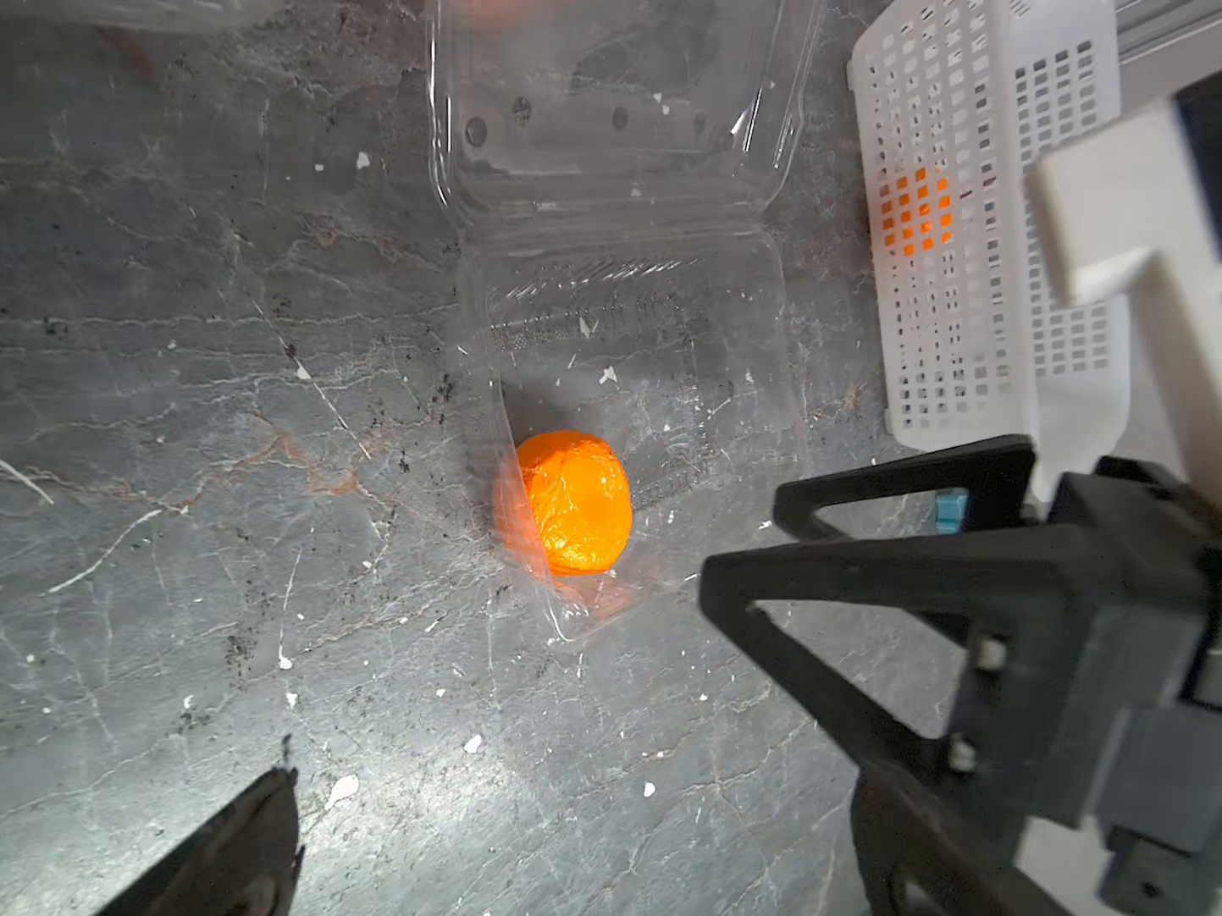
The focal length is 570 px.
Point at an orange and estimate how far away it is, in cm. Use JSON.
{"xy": [574, 477], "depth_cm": 22.0}
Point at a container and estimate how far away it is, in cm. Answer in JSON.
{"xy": [613, 114], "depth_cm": 28.0}
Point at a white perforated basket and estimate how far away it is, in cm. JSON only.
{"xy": [981, 82], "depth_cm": 32.9}
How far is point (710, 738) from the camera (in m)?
0.328
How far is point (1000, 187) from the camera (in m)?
0.329
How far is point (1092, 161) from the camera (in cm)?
12.0
